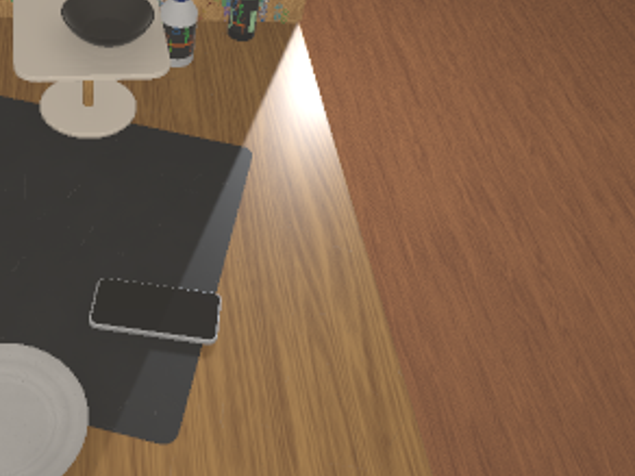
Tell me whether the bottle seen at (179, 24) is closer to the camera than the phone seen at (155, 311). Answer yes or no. No.
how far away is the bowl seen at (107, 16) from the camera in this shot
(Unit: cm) 114.2 centimetres.
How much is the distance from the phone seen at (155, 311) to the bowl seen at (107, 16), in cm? 41.2 centimetres.
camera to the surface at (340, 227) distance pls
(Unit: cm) 116.8 centimetres.
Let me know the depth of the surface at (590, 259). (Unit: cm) 213.6 centimetres.
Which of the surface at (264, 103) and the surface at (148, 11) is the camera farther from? The surface at (264, 103).
